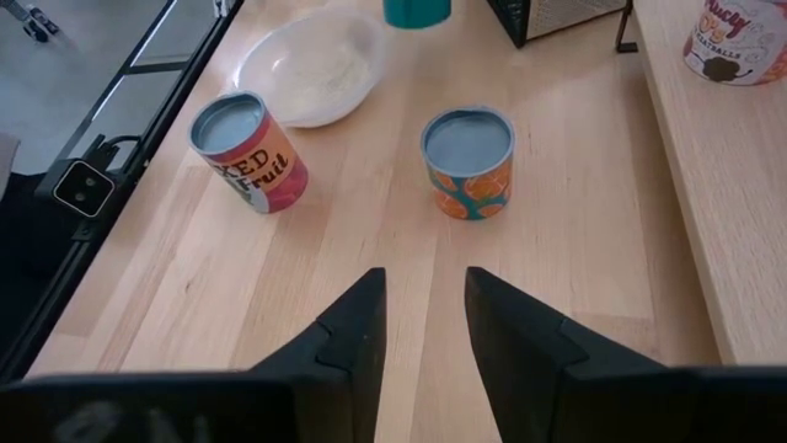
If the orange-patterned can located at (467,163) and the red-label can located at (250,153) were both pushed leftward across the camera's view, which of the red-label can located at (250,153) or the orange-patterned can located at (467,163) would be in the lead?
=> The red-label can.
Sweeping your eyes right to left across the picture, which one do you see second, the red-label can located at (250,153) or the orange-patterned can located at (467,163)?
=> The red-label can.
